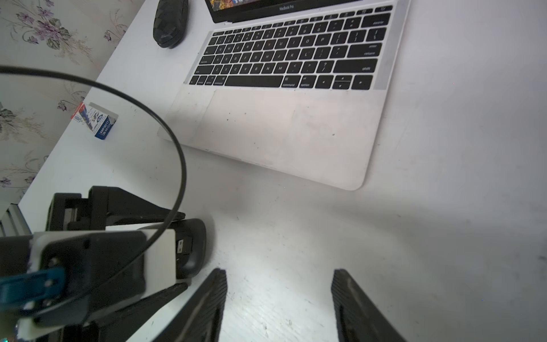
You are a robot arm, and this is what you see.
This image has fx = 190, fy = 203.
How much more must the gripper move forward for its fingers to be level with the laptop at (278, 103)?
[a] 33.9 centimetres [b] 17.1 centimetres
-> [b]
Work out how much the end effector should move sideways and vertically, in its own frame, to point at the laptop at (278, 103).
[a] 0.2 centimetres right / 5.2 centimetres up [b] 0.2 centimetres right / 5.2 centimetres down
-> [a]
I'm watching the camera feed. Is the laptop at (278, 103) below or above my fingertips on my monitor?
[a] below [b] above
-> [b]
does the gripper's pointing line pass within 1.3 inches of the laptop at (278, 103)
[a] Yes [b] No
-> [b]
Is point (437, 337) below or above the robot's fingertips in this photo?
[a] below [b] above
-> [a]
